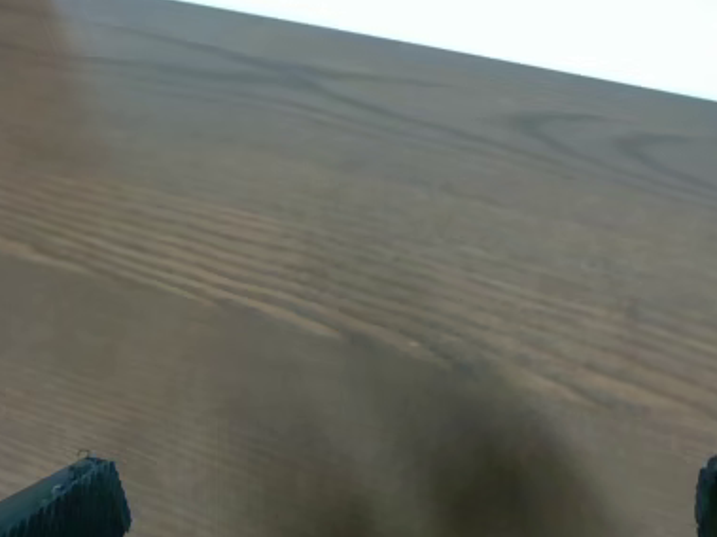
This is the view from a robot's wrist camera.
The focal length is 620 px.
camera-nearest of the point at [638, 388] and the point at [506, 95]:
The point at [638, 388]
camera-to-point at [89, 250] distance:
38.9 centimetres
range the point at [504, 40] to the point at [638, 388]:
35.5 centimetres
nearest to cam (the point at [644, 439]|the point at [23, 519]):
The point at [23, 519]
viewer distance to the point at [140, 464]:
29.2 centimetres
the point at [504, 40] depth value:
54.9 centimetres
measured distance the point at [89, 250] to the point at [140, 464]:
15.5 centimetres
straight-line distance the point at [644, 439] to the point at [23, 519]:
29.5 centimetres
